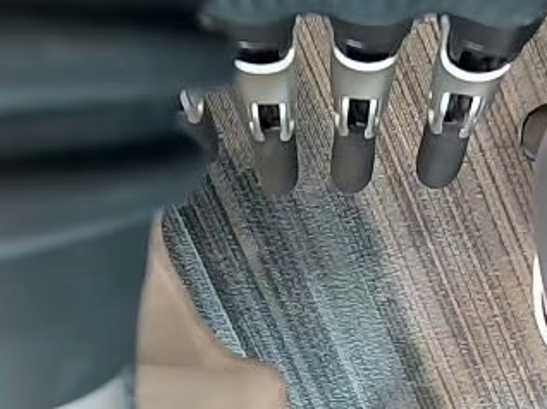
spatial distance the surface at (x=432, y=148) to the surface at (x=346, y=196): 0.471 m.
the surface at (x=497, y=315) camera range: 0.566 m.
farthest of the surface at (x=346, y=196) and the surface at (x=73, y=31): The surface at (x=346, y=196).
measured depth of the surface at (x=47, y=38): 0.052 m.
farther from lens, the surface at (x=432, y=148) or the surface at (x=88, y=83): The surface at (x=432, y=148).
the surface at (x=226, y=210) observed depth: 0.677 m.
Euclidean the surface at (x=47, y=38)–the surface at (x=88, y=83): 0.005 m.
